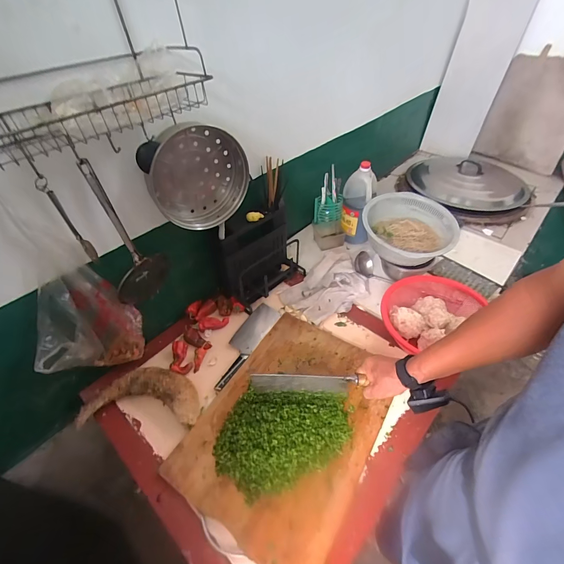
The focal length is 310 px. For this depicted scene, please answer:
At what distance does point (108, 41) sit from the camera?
0.535 m

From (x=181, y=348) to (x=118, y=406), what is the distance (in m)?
0.200

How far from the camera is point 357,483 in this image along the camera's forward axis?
24.92 inches

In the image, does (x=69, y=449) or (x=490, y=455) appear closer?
(x=490, y=455)

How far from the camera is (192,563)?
0.568m

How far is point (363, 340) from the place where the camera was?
2.906 ft

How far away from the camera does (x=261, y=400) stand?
0.731 metres

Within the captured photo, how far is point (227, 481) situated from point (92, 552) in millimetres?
727

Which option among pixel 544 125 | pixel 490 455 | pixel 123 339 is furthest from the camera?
pixel 544 125

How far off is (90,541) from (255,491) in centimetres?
77.1

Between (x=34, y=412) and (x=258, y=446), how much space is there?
1.871 ft

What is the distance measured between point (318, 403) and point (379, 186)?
1.245 metres

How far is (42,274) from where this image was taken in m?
0.626

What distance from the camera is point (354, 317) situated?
94.9cm

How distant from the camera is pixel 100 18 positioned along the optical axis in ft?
1.635

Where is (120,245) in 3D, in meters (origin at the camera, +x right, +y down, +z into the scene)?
(-0.370, -0.084, 0.709)

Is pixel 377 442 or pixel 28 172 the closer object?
pixel 28 172

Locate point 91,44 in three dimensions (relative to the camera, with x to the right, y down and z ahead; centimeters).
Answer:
(-32.5, -40.6, 53.0)

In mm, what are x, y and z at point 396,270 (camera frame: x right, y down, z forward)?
(366, -36, 994)

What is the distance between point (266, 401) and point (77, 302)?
0.481 metres

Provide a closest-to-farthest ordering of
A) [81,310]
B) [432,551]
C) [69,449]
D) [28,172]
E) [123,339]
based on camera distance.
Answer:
[432,551], [28,172], [81,310], [123,339], [69,449]

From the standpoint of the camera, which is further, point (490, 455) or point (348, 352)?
point (348, 352)

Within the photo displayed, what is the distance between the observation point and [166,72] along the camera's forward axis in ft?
1.974
